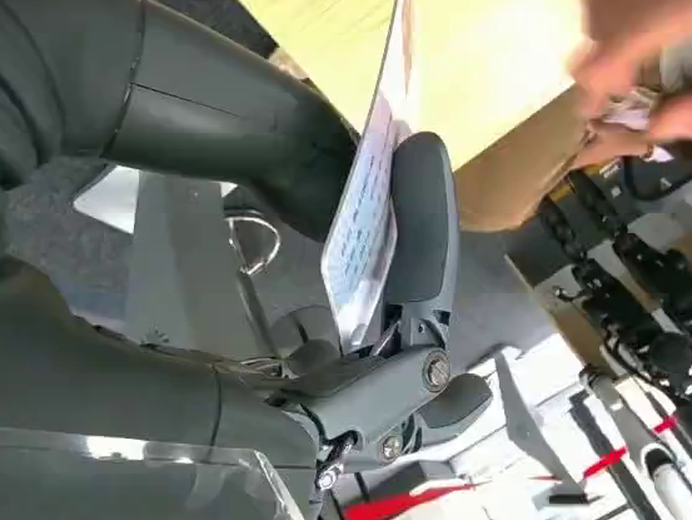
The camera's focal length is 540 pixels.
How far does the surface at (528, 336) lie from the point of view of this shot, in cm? Approximately 351.0 centimetres.
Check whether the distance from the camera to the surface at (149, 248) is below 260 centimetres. yes
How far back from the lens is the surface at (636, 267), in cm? Somewhere near 172.5 centimetres.
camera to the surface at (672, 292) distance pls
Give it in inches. Maybe 63.3 inches.
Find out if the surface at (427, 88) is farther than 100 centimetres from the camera no
